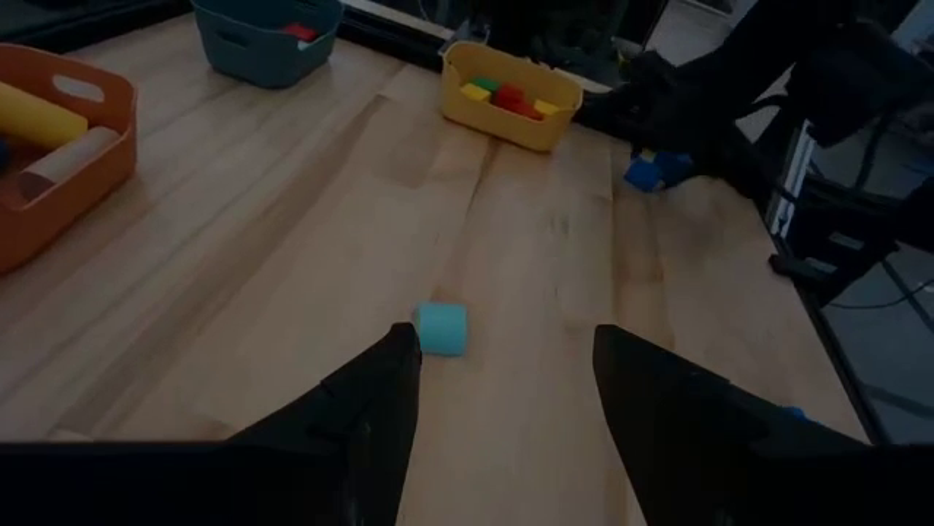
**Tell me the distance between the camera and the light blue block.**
Close to 11 inches.

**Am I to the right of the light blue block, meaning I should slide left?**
yes

